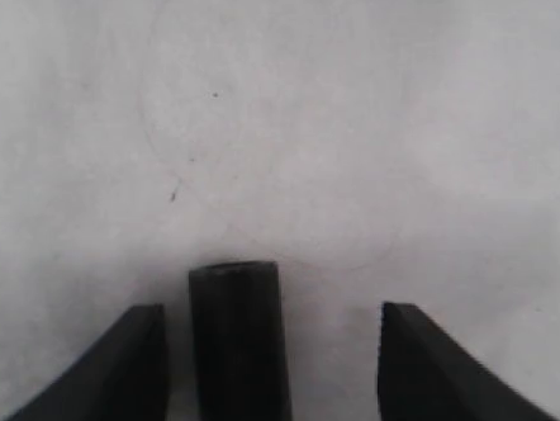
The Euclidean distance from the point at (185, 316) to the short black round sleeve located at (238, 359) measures 2 cm.
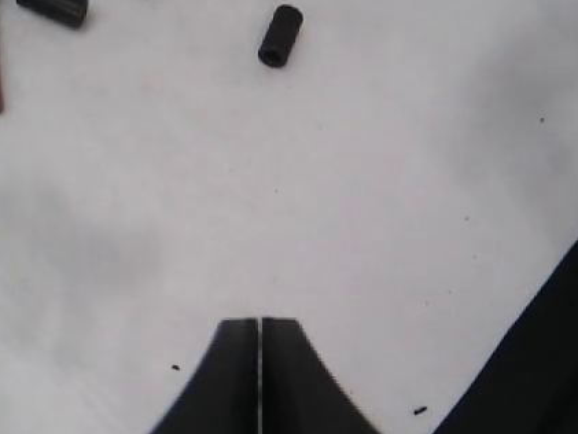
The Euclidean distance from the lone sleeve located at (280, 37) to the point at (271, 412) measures 32 cm.
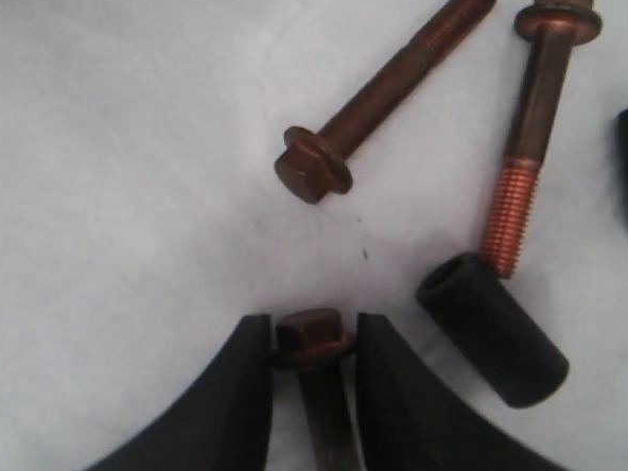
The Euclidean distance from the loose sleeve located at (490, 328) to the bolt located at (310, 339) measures 4 cm.
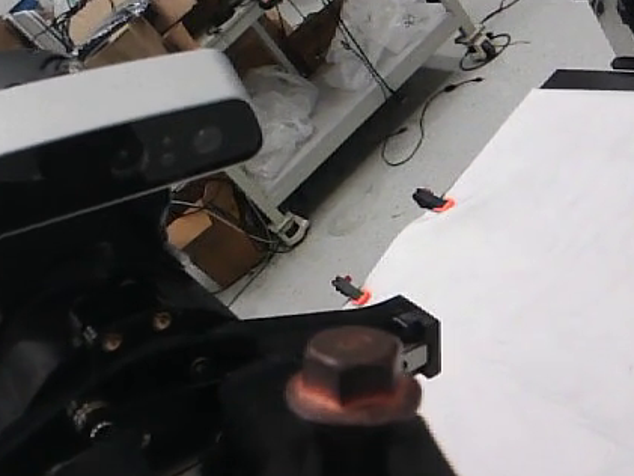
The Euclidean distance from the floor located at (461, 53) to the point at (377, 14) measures 34 cm.
